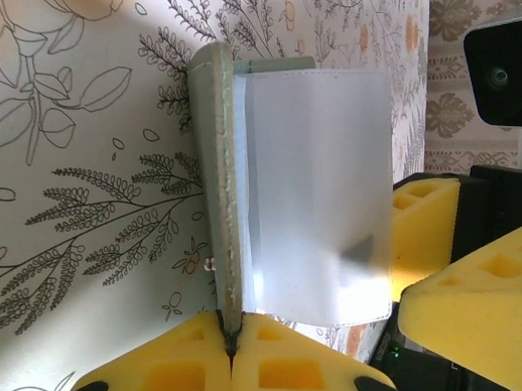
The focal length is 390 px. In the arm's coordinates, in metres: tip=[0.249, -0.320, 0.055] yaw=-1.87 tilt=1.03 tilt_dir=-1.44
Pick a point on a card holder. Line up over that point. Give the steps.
Card holder: at (294, 135)
Going straight down, the gripper lands at: (117, 301)
Error right in the picture ≈ 0.028 m
Error up in the picture ≈ 0.048 m
Picture right, in the arm's axes = (cos(yaw), sin(yaw)) = (cos(-1.87), sin(-1.87)) = (-0.295, -0.956)
Picture up, in the arm's axes = (-sin(yaw), cos(yaw)) = (0.956, -0.295)
Move = error right × picture right + error up × picture up = 0.028 × (-0.295, -0.956) + 0.048 × (0.956, -0.295) = (0.038, -0.041) m
Goal = tip + move = (0.249, -0.320) + (0.038, -0.041) = (0.287, -0.361) m
Length of the move = √(0.038² + (-0.041)²) = 0.056 m
Lined up already (within 0.02 m)? 0.056 ≥ 0.02, so no
